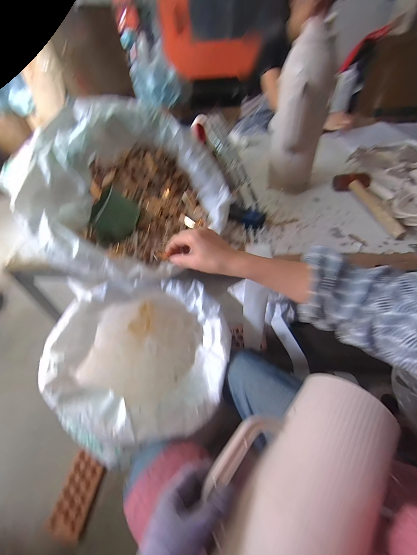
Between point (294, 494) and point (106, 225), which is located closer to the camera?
point (294, 494)

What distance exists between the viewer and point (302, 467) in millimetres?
263

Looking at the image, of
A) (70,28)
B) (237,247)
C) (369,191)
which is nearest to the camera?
(237,247)

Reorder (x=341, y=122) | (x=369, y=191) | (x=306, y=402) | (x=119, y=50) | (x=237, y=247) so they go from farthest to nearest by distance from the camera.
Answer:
(x=119, y=50) → (x=341, y=122) → (x=369, y=191) → (x=237, y=247) → (x=306, y=402)

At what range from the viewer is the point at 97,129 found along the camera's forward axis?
40.8 cm

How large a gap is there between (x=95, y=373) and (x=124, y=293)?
19.7 centimetres

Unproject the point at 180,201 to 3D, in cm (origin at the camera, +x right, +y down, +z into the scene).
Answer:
(-6.8, -18.4, 53.0)

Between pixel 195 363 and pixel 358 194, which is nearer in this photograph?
pixel 195 363

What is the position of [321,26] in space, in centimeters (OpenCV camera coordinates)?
(24.8, -55.0, 48.3)

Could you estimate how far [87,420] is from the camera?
39.5 centimetres

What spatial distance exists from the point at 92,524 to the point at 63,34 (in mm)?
2127

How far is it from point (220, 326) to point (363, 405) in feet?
0.951

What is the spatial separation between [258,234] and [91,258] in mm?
377

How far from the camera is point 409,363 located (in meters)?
0.236

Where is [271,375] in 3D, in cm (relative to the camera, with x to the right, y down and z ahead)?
(13.2, 20.6, 46.1)

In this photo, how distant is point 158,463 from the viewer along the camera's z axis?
0.362m

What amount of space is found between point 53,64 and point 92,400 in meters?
1.873

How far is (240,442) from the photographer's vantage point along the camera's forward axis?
294 mm

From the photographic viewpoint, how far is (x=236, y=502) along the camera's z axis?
265mm

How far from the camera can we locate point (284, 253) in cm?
49.8

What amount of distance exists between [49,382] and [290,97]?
2.655 ft

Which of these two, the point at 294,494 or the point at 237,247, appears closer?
the point at 294,494

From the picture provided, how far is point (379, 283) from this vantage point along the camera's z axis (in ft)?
0.904
